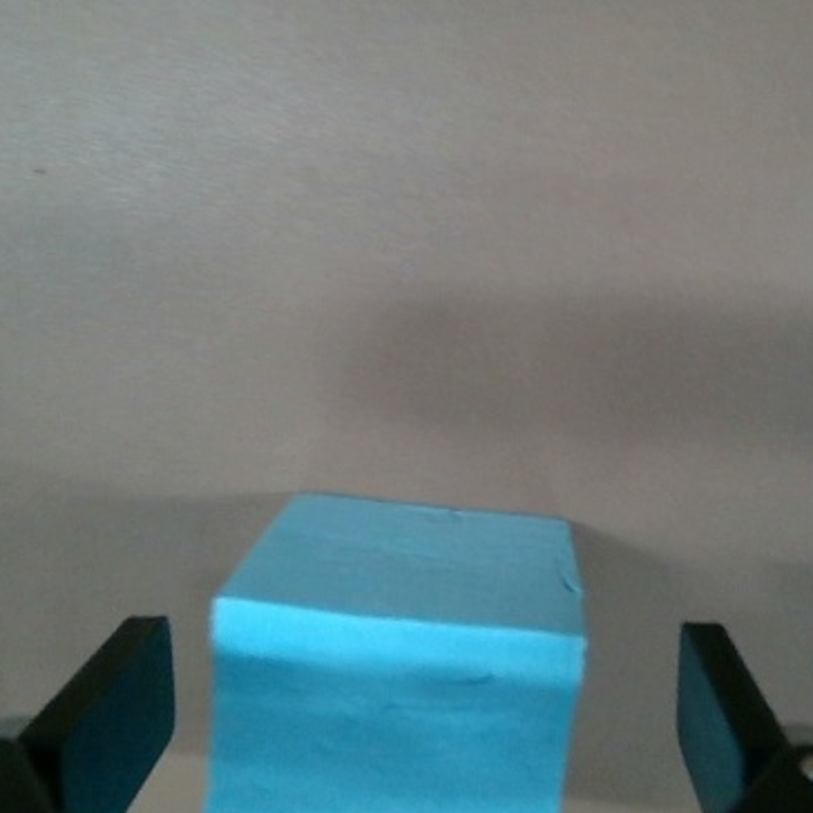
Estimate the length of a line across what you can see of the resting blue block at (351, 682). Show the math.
Physical size ≈ 5.9 cm
Endpoints: (218, 674), (574, 697)
Size in the image = √((574 - 218)² + (697 - 674)²) = 357 px
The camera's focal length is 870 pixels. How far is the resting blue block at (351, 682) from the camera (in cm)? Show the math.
Distance = focal length · physical size / size in the image = 870 · 5.9 / 357 = 14.4 cm
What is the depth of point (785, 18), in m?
0.186
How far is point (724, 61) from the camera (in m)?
0.188
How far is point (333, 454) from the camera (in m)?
0.200
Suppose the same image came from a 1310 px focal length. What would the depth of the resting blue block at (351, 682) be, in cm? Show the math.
Distance = focal length · physical size / size in the image = 1310 · 5.9 / 357 = 21.6 cm
